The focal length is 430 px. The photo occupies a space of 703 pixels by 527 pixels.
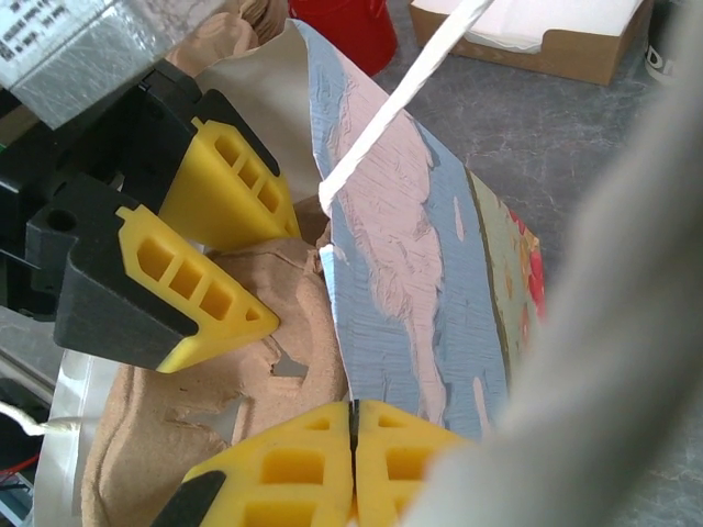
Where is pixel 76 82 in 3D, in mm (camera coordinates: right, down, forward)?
(-52, -33, 80)

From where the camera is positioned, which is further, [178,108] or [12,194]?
[178,108]

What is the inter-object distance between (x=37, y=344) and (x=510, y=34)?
2.138ft

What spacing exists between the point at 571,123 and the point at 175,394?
0.398 meters

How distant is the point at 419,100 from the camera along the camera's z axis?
461mm

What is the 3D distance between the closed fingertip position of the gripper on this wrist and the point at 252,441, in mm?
28

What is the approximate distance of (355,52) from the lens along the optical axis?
0.463 meters

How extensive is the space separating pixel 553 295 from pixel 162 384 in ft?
1.006

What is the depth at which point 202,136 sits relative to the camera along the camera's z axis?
0.462ft

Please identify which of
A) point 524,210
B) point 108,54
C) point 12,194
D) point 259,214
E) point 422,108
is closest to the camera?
point 108,54

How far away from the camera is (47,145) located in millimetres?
105

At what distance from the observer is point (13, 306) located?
0.443ft

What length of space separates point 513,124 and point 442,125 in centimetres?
7.0

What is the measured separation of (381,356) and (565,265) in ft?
0.975

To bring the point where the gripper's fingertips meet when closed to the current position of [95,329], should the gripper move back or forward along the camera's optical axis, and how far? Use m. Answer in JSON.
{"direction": "forward", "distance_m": 0.030}

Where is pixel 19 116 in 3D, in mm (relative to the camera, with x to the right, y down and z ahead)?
(-84, -36, 106)

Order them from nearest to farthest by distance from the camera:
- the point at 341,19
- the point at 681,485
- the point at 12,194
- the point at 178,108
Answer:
the point at 12,194
the point at 178,108
the point at 681,485
the point at 341,19

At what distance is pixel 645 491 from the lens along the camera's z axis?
0.960 feet

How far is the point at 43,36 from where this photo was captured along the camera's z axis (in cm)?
7.4

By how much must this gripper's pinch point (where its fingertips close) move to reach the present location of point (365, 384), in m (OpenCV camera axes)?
(0.002, -0.005, 0.012)

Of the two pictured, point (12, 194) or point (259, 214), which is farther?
point (259, 214)

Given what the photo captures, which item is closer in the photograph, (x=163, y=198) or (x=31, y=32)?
(x=31, y=32)

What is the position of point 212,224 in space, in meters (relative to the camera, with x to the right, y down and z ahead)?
(-0.055, -0.014, 0.164)

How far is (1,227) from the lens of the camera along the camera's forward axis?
0.350ft

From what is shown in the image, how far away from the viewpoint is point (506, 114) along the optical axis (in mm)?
420

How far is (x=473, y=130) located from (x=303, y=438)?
40.8 cm

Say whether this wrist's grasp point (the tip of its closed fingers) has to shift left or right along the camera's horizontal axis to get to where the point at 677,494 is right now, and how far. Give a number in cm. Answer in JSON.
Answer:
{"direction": "right", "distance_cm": 21.5}
